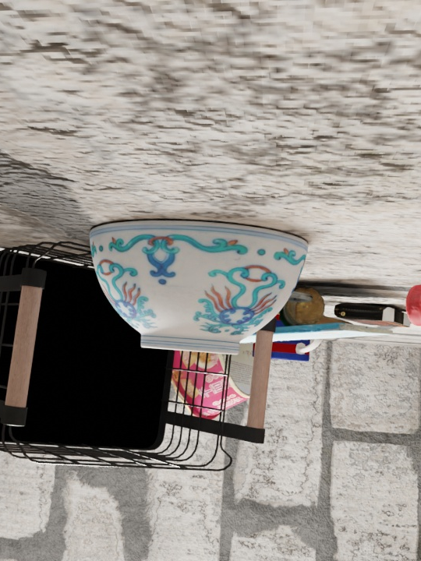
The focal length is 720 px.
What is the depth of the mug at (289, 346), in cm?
95.3
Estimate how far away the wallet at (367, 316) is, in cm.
92.8
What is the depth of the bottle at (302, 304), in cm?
78.0
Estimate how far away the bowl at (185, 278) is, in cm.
47.6
